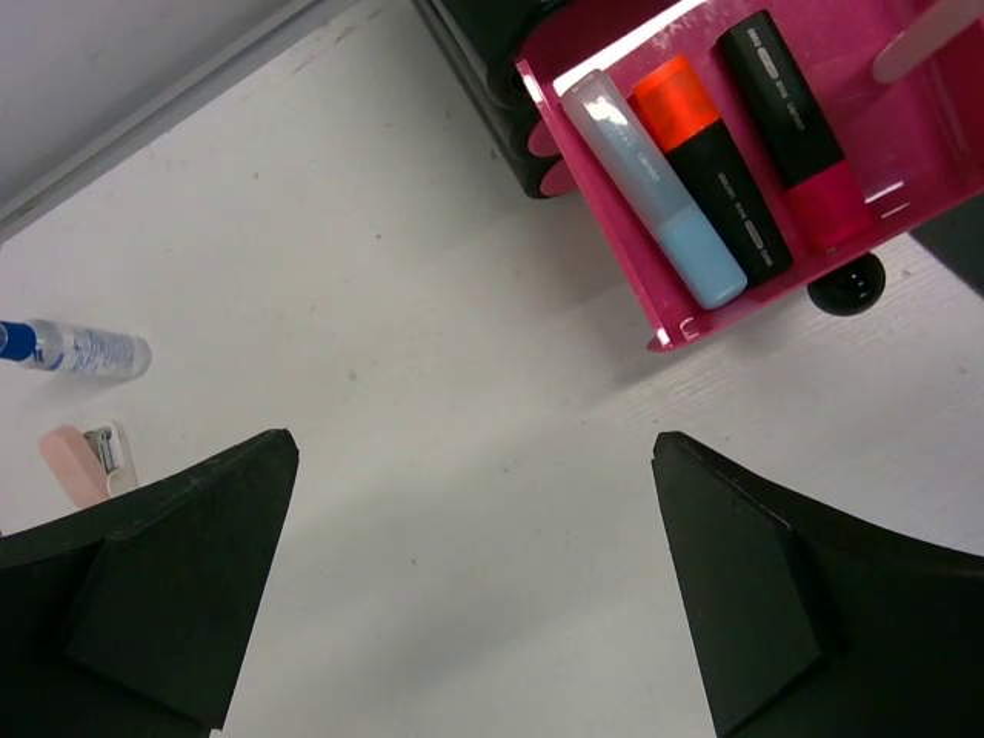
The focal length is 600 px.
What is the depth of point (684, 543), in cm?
12.6
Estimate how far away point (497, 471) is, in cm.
39.0
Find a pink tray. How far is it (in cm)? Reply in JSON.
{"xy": [910, 134], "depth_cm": 25.8}
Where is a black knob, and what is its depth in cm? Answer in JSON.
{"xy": [852, 288], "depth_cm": 24.9}
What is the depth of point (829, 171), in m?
0.252
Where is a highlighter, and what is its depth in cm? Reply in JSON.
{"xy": [595, 108], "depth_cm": 25.2}
